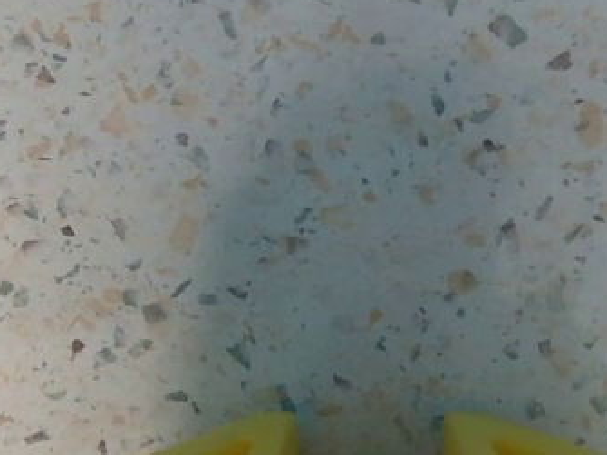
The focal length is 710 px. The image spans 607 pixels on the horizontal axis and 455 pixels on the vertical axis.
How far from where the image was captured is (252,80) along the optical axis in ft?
0.300

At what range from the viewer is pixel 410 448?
0.311ft

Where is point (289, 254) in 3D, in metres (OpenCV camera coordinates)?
(-0.002, 0.003, 0.094)

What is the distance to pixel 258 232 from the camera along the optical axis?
3.70 inches

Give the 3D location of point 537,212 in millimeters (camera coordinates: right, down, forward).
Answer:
(30, -2, 89)

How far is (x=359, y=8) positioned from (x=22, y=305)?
60 millimetres

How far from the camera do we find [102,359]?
0.324 feet

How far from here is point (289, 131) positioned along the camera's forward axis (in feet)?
0.301

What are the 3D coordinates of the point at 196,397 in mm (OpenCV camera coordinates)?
(-14, 23, 98)

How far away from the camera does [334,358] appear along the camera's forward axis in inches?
3.73

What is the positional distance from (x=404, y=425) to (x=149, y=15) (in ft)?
0.207

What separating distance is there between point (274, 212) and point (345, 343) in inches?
0.77

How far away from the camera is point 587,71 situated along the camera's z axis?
0.282 feet

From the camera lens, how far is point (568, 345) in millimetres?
91

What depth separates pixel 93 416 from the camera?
0.100m
